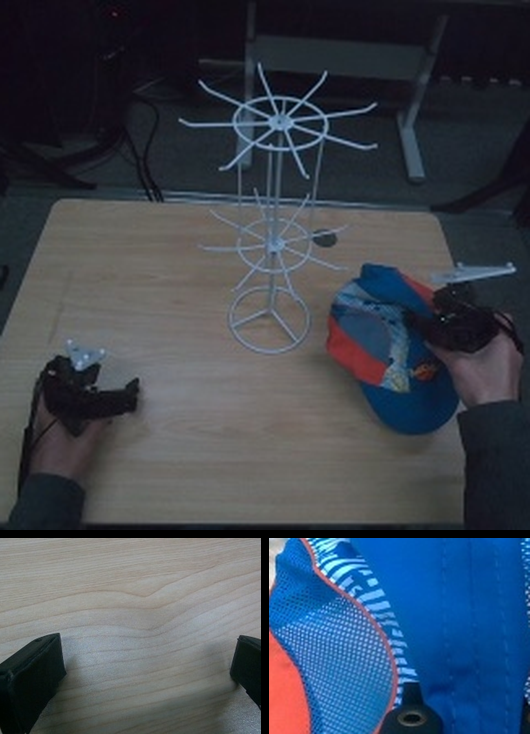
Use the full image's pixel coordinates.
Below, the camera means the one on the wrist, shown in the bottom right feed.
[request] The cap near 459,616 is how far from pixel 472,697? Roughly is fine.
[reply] 20 mm.
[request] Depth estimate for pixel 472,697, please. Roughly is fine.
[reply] 78 mm.
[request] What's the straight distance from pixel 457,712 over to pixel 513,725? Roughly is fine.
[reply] 12 mm.
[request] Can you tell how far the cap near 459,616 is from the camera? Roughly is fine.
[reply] 85 mm.
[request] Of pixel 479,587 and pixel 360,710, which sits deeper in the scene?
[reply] Pixel 360,710.
